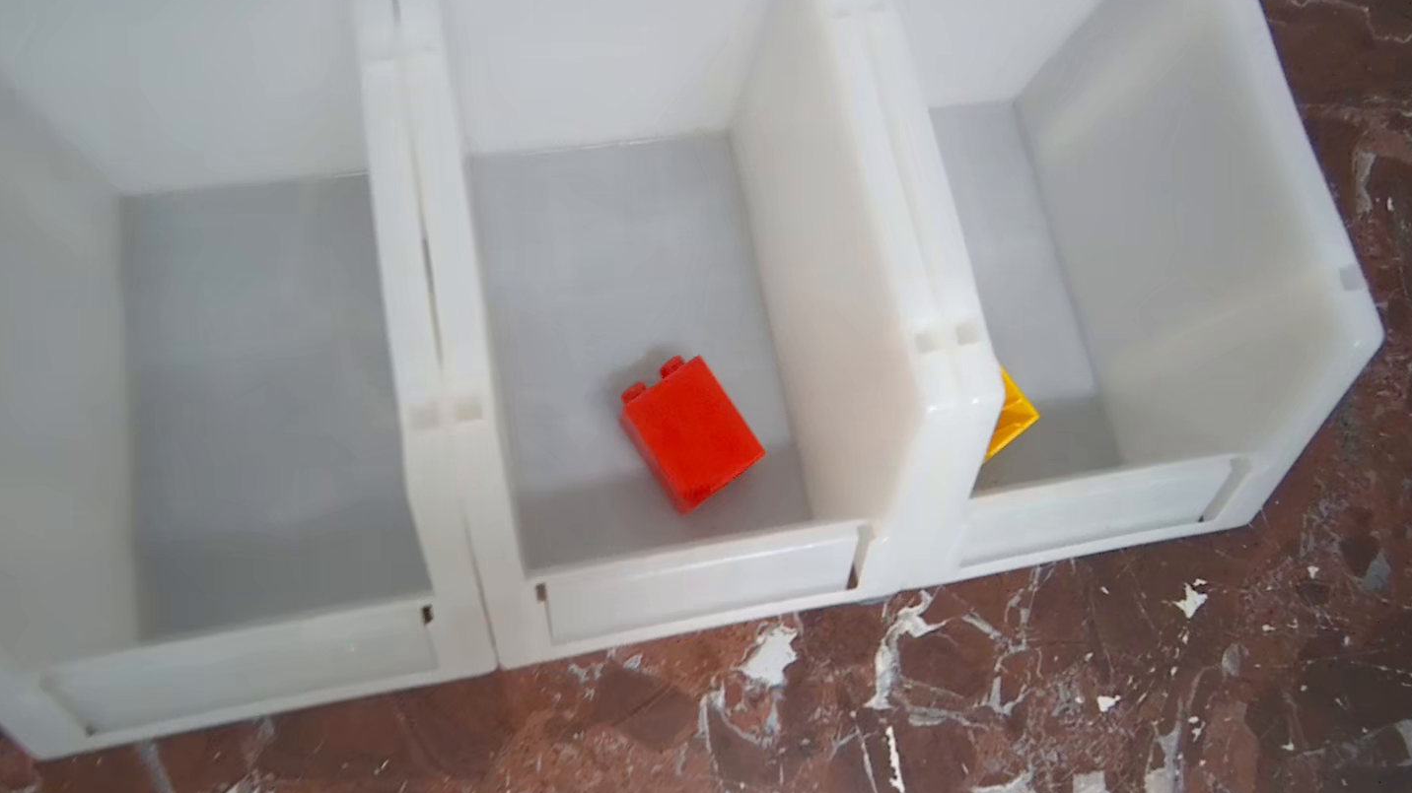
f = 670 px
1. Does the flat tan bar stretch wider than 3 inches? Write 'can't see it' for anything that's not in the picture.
can't see it
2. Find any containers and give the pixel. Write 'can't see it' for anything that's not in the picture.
448,328
